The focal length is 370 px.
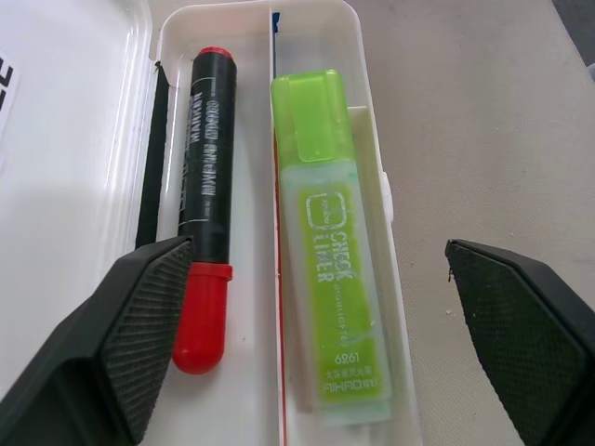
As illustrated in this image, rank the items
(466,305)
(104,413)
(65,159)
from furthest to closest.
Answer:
1. (65,159)
2. (466,305)
3. (104,413)

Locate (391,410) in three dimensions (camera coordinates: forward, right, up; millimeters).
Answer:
(107, 28, -55)

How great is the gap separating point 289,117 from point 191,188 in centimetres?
4.2

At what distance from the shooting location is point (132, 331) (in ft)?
0.212

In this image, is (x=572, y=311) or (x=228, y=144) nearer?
(x=572, y=311)

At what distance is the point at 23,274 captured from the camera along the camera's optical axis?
100 mm

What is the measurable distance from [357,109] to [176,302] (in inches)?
3.59

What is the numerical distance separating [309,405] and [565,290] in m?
0.077

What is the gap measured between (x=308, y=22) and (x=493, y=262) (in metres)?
0.132

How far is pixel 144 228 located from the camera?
0.431 feet

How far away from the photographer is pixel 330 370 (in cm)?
10.7

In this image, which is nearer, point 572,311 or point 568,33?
point 572,311

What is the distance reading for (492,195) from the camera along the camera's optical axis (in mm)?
133

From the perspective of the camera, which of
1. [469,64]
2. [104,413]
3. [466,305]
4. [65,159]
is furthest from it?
[469,64]

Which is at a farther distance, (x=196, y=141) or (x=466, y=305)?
(x=196, y=141)

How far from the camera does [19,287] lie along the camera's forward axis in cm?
9.8

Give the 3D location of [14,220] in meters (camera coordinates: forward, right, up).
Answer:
(0.101, -0.078, 0.001)

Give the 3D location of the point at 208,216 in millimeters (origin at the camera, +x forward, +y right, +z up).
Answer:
(127, -30, 3)

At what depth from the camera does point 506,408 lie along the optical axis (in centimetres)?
7.3

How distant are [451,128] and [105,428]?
0.473 feet

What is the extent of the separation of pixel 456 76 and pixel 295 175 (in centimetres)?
8.6

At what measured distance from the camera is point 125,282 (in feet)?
0.227

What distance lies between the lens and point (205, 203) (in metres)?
0.128
